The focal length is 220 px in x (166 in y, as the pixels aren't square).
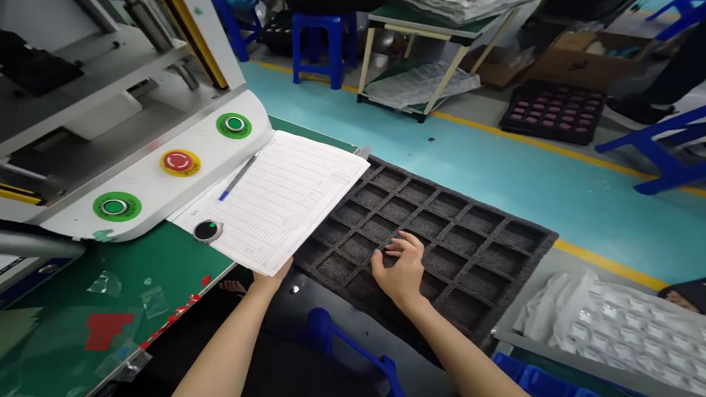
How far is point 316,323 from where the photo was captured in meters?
0.663

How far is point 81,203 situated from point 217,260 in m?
0.221

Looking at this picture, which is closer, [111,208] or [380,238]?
[111,208]

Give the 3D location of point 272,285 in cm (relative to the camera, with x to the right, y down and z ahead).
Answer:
(-13.4, 19.3, 34.8)

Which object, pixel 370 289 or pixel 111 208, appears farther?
pixel 370 289

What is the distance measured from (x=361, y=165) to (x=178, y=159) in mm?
294

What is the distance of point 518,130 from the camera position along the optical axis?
1.364 meters

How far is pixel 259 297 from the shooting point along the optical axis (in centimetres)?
31.3

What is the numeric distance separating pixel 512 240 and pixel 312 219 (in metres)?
0.391

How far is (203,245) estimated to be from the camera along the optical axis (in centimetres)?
30.2

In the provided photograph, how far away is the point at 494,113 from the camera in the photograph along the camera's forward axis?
4.593ft

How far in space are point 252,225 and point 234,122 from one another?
8.93 inches

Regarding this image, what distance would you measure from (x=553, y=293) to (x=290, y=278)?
3.201ft

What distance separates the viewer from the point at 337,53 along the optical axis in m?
1.312

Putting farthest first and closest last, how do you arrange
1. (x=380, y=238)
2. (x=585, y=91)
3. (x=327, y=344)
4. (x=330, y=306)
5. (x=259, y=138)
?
(x=585, y=91)
(x=330, y=306)
(x=327, y=344)
(x=380, y=238)
(x=259, y=138)

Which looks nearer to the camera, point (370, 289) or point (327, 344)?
point (370, 289)

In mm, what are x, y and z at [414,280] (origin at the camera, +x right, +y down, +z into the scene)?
(88, 165, 364)

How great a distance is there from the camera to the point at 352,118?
1.319 metres

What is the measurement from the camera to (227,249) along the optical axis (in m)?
0.303

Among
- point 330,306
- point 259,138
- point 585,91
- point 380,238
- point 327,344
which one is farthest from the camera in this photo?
point 585,91

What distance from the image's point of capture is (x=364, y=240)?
47.7 cm

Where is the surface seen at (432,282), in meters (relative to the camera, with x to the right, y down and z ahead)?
(0.137, 0.204, 0.445)

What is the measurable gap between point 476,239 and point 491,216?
0.068 metres
